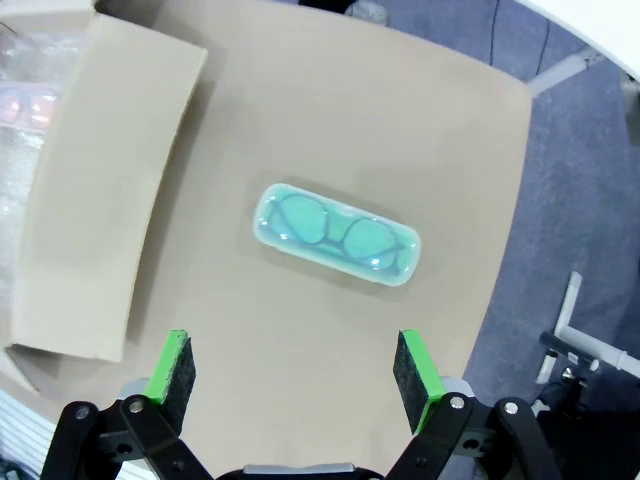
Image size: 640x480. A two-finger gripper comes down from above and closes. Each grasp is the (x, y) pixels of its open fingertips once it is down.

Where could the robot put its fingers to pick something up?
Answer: [[322, 273], [349, 196]]

